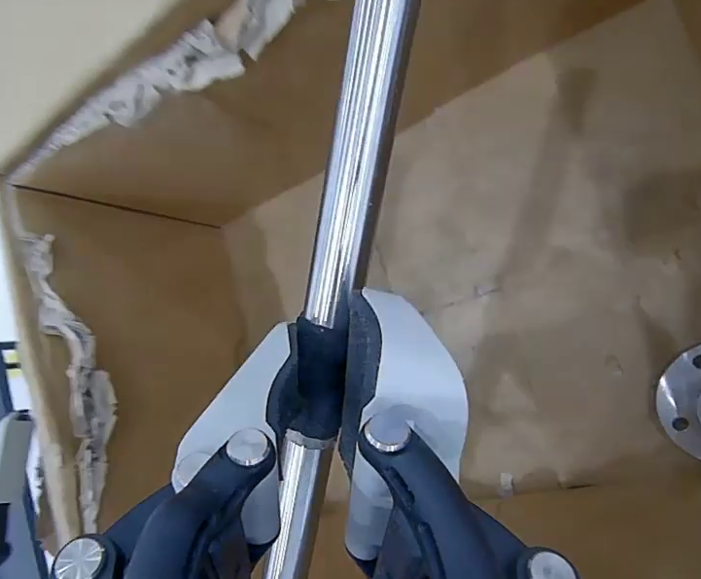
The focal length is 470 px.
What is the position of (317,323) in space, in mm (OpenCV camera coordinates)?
(-10, 9, 119)

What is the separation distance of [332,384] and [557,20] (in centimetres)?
21.0

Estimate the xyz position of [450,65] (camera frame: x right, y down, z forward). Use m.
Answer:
(0.048, -0.112, 0.235)

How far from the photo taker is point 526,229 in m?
0.25

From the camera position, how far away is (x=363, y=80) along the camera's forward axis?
107 millimetres

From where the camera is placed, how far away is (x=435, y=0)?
18.4 cm

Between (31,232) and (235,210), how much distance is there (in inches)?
5.13

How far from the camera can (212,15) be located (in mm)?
158

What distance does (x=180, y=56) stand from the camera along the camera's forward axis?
0.17 meters

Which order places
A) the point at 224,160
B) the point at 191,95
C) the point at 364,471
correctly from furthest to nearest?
the point at 224,160 > the point at 191,95 > the point at 364,471

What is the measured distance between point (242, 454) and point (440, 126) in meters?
0.24

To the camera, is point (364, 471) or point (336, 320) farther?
point (336, 320)

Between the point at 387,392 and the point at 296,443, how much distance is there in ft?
0.14

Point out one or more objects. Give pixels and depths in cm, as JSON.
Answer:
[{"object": "shiny metal rod", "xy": [372, 109], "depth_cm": 10.8}]

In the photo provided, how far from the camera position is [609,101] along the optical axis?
9.16 inches

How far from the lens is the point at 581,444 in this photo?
235 mm

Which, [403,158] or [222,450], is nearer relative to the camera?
[222,450]

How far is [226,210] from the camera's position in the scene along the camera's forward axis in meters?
0.32
